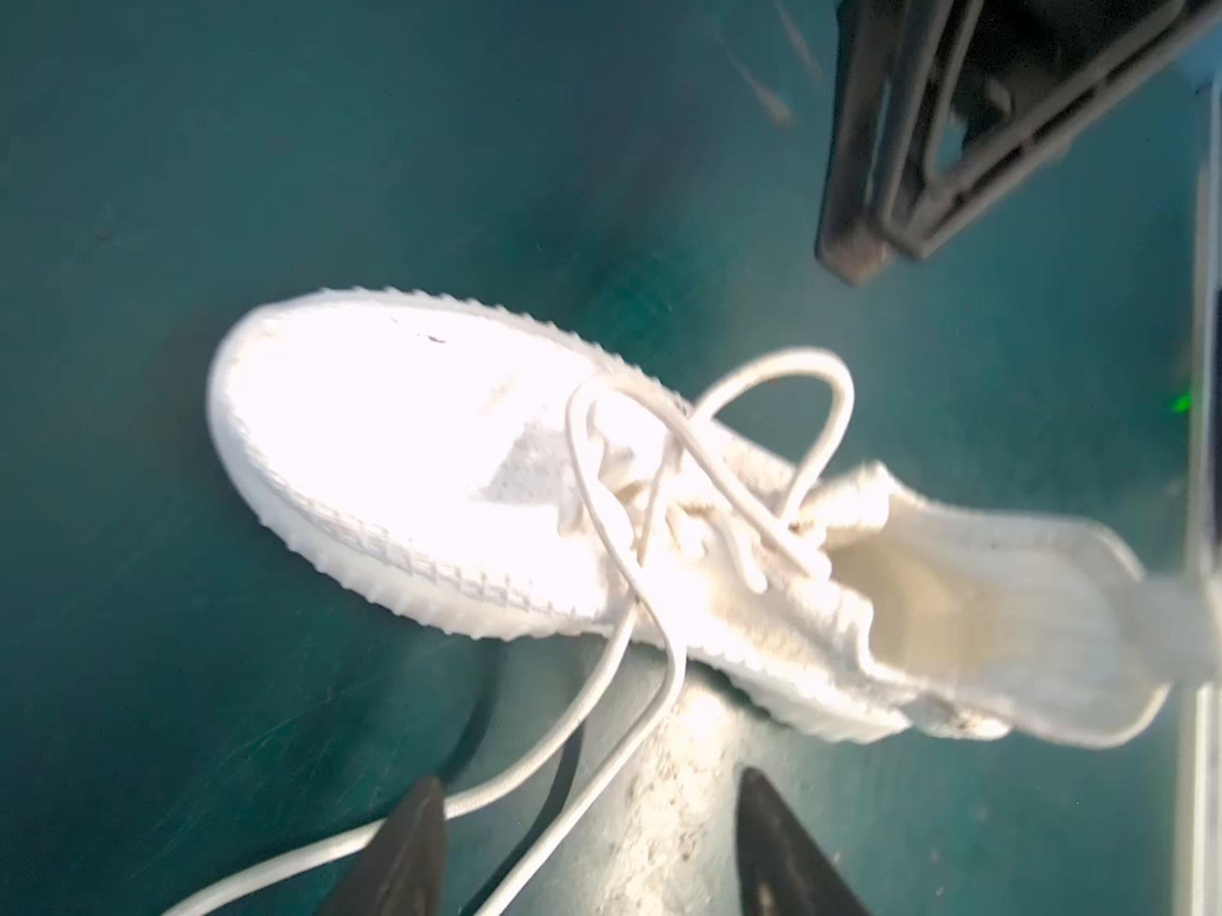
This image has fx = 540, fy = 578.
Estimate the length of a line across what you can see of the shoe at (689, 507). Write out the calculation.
True span ≈ 21.4 cm
Opposite edges: (210, 370), (1140, 636)
Span in the image = √((1140 - 210)² + (636 - 370)²) = 967 px
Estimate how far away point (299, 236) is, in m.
0.170
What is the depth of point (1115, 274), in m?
0.346
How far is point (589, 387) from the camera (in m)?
0.143
